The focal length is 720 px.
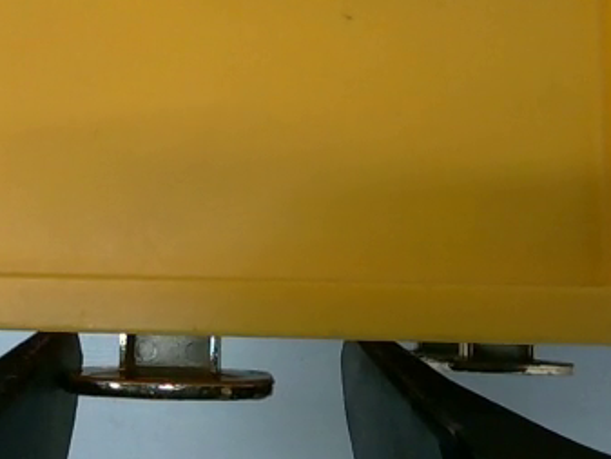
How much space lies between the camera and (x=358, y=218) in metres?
0.104

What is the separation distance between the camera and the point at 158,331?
0.101m

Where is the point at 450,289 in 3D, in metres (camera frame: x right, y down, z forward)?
(0.020, 0.008, 0.103)

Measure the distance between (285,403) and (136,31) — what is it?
0.810ft

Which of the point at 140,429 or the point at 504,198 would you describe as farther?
the point at 140,429

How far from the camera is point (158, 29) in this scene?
0.106 meters

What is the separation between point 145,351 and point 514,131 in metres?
0.072

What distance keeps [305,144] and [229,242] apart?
1.8 cm

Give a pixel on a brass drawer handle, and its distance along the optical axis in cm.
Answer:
(174, 376), 12.6 cm

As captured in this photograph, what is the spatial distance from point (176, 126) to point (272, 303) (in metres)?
0.030

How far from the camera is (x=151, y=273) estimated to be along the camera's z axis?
0.102 metres

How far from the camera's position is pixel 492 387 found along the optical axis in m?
0.332

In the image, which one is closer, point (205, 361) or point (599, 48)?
point (599, 48)

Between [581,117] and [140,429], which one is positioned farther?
[140,429]

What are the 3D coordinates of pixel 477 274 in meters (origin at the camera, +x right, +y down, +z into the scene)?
(0.024, 0.006, 0.103)

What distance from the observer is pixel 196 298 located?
10.1cm

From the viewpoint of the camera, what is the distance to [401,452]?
102 millimetres

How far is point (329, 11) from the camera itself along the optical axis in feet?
0.351
